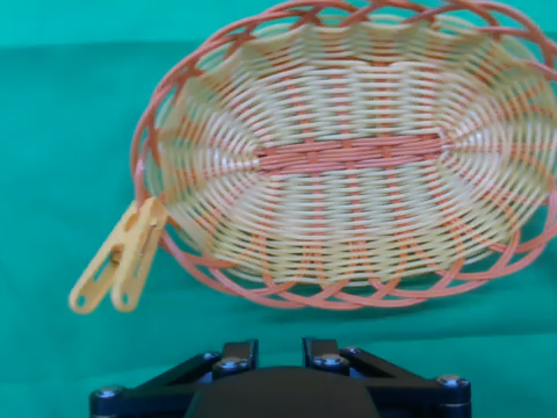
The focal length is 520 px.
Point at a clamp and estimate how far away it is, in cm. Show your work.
Position in the image: (120, 266)
Edges: (102, 246), (147, 275)
Apparent size = √((147 - 102)² + (275 - 246)²) = 54 px
True size ≈ 2.4 cm
Distance from the camera = focal length · true size / apparent size = 520 · 2.4 / 54 = 23.1 cm
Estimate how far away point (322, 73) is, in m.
0.273
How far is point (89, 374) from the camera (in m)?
0.310
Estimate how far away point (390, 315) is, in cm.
30.6
